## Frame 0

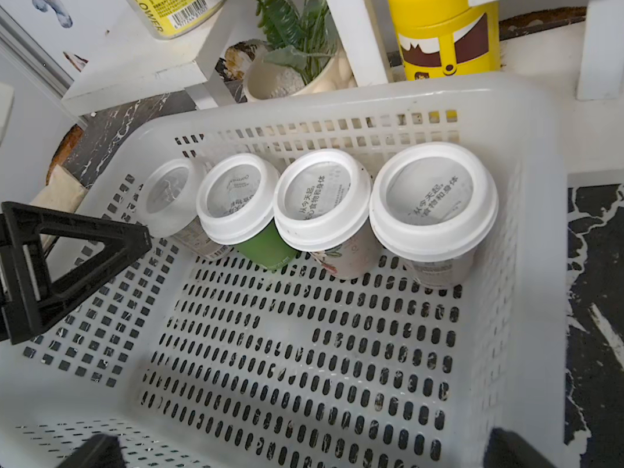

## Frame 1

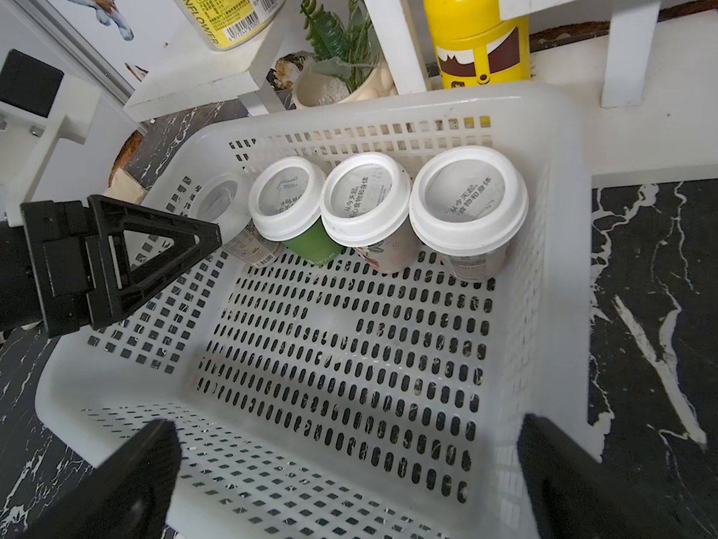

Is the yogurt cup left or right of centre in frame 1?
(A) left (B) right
(B)

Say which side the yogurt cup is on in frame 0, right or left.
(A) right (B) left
(A)

